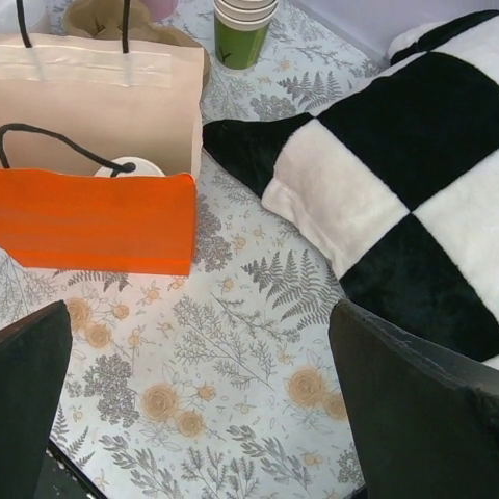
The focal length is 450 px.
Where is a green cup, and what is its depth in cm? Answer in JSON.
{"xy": [241, 33], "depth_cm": 59.4}
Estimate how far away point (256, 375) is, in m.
0.531
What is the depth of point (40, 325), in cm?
12.1
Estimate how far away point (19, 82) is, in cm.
39.4
